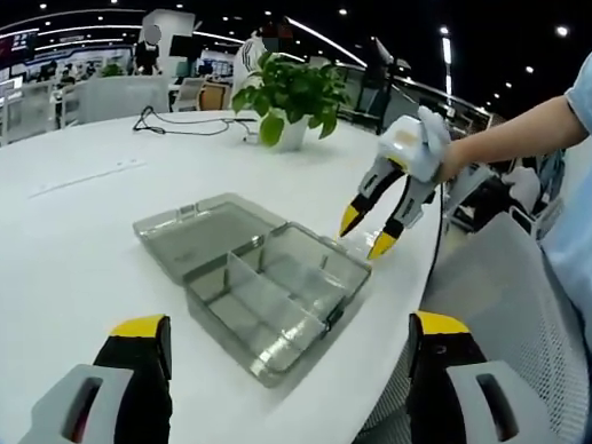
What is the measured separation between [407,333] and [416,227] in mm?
303

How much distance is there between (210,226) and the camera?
28.6 centimetres

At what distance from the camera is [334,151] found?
0.878 meters

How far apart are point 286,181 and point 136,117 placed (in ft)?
2.696

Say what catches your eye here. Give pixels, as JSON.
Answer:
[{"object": "box", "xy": [265, 294]}]

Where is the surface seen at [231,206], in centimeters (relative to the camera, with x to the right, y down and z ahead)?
(-9.2, -2.2, 33.6)

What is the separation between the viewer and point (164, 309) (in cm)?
19.7

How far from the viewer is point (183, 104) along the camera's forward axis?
2391 mm

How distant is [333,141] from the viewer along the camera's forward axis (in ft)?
3.461

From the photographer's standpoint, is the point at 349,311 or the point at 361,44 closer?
the point at 349,311

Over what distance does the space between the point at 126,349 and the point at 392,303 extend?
0.936ft

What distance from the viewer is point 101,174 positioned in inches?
14.36

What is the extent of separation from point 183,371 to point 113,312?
0.091 m

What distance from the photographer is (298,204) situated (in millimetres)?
444

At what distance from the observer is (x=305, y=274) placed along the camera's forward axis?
0.289 metres

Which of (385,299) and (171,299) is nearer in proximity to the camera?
(171,299)

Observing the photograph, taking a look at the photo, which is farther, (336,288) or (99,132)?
(99,132)

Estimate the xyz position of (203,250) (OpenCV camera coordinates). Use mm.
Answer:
(-99, 31, 244)
